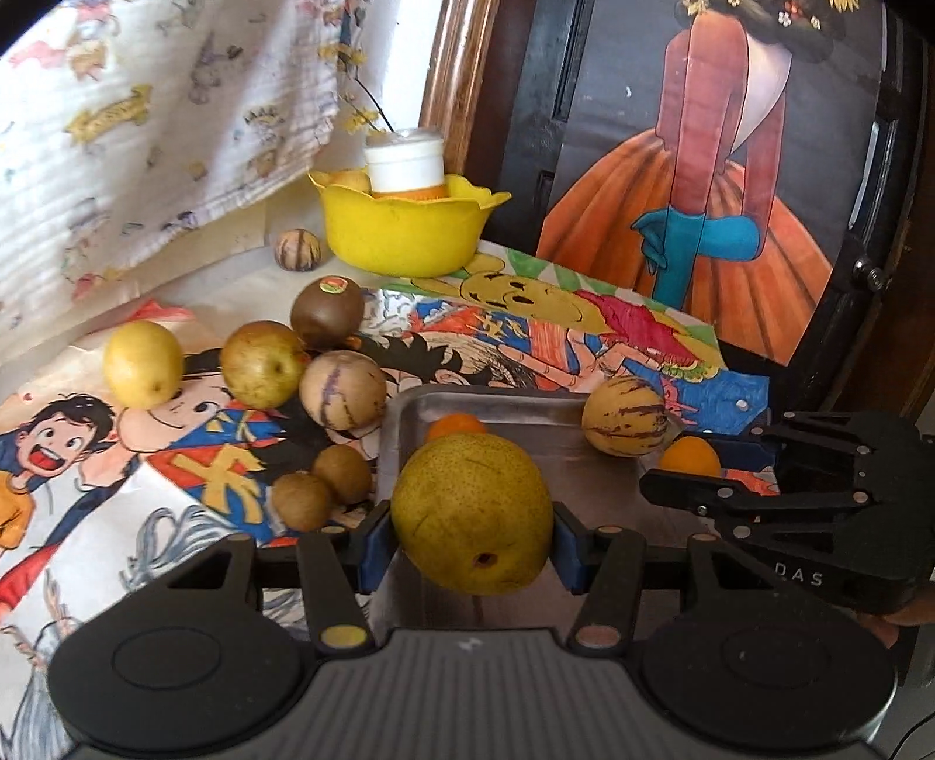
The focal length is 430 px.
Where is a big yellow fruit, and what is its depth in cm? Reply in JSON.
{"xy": [472, 505], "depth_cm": 11.5}
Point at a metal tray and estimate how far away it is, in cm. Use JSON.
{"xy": [599, 486], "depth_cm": 24.0}
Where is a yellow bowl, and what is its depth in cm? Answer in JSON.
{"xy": [384, 235], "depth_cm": 39.2}
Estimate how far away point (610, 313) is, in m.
0.482
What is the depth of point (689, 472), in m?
0.188
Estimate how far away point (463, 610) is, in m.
0.167
